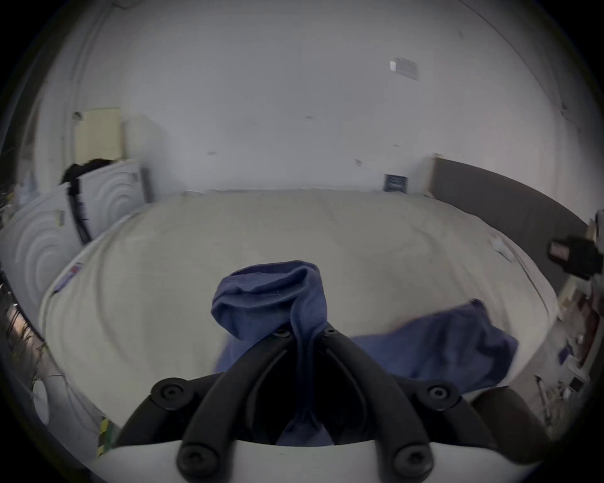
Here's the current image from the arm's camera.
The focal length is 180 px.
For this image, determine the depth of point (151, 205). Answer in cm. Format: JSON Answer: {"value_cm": 81.1}
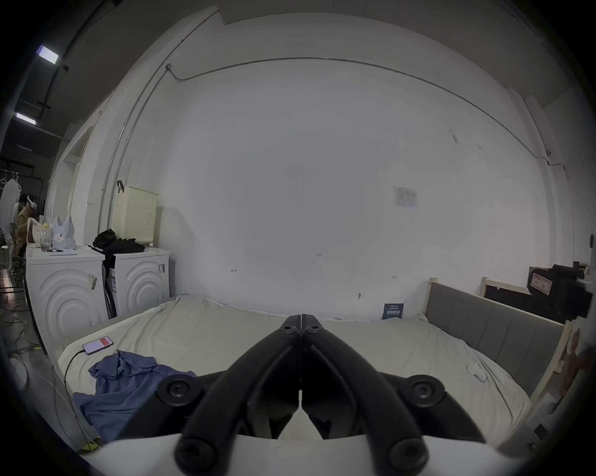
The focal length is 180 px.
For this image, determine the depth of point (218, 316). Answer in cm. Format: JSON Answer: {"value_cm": 98.7}
